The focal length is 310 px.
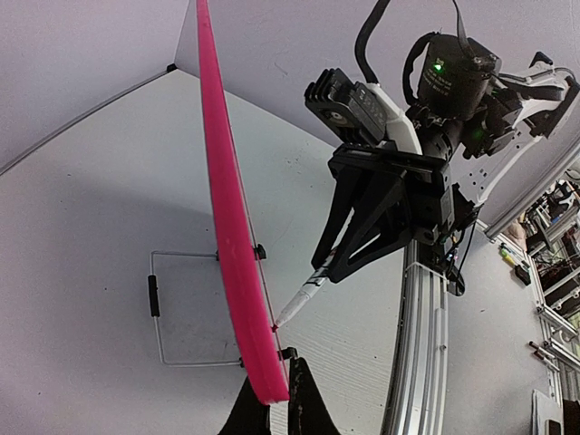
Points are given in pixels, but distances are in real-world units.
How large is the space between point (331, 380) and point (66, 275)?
38.1cm

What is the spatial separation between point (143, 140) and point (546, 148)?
0.96m

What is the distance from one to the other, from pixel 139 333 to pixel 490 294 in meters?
0.74

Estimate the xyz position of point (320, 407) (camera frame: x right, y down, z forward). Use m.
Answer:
(0.009, 0.048, 0.065)

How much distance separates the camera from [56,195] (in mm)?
391

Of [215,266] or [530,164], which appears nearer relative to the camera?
[215,266]

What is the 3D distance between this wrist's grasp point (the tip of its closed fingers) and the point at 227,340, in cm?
30.2

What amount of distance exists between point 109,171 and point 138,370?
1.060 ft

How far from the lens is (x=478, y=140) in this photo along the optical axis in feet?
0.85

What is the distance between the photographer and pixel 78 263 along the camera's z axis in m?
0.35

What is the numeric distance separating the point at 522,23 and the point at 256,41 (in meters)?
0.65

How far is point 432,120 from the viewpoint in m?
0.23

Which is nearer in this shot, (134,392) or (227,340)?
(134,392)

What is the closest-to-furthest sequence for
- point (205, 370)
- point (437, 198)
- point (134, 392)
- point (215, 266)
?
1. point (437, 198)
2. point (134, 392)
3. point (205, 370)
4. point (215, 266)

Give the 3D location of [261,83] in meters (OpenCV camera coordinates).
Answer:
(-0.055, -0.335, 0.761)

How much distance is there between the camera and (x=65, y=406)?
0.23 meters

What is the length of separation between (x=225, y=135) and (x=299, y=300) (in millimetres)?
152

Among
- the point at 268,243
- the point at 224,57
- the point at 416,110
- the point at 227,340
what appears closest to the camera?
the point at 416,110

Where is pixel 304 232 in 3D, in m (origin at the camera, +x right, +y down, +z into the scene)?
(0.039, 0.036, 0.538)

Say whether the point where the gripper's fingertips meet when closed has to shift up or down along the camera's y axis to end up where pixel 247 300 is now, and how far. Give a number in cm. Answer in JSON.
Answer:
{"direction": "up", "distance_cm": 3.7}

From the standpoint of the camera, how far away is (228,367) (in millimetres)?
343

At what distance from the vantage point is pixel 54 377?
0.811ft

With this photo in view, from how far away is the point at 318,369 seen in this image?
38.2 cm

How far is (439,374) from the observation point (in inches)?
16.65

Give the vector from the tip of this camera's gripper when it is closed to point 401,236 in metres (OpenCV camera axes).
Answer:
(0.092, -0.033, 0.132)

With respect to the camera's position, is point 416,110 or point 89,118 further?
point 89,118

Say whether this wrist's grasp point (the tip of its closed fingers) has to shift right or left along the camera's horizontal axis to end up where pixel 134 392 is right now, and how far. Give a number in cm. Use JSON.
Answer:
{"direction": "left", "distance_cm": 16.7}
